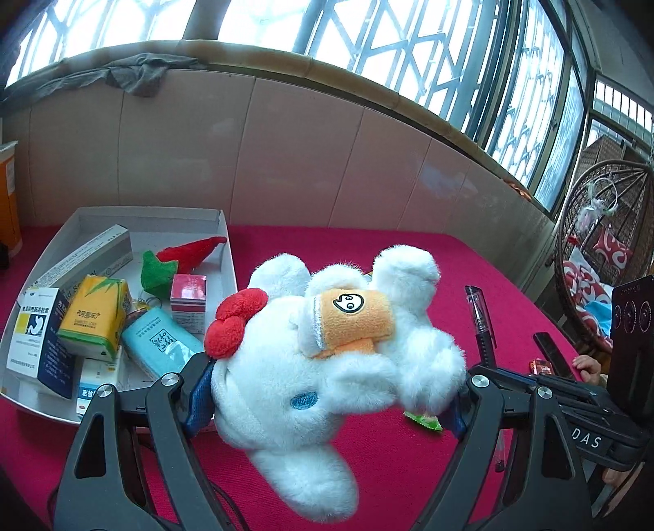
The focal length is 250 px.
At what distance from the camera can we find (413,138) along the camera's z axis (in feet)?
1.522

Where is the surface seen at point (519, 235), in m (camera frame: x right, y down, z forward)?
(1.104, -0.182, 1.106)

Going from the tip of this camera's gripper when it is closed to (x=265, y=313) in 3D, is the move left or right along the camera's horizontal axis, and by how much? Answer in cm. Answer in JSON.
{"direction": "left", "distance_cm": 2.1}

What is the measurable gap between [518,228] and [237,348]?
4.740ft

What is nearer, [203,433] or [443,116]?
[203,433]

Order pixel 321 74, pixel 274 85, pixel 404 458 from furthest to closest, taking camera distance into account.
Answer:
pixel 321 74, pixel 274 85, pixel 404 458

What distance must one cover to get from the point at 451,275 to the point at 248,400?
0.514 meters

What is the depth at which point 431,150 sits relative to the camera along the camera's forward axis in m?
0.500

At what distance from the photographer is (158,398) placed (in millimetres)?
60

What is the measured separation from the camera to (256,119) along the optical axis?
32.6 cm

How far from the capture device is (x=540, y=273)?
1.523 m

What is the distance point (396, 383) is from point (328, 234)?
0.426m

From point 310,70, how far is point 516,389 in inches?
18.96

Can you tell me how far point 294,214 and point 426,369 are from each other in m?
0.422

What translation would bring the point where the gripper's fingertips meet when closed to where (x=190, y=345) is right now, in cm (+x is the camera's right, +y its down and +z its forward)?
(-10.8, 2.8, 4.7)

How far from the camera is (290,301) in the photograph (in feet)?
0.302

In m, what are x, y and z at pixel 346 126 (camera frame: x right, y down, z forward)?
(0.040, -0.248, 0.393)

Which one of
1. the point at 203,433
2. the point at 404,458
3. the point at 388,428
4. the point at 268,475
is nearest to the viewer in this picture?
the point at 268,475

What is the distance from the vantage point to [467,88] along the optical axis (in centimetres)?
64.5

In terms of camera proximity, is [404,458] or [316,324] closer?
[316,324]

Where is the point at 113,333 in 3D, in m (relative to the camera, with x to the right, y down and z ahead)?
(-0.162, 0.050, 0.139)

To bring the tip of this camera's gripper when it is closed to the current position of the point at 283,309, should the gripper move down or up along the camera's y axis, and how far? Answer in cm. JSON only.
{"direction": "up", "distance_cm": 2.0}

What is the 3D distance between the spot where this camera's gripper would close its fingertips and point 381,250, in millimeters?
385

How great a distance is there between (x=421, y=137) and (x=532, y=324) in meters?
0.493

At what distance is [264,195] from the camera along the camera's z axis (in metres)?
0.411

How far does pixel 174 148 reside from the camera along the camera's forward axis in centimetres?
29.5

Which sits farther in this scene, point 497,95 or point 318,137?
point 497,95
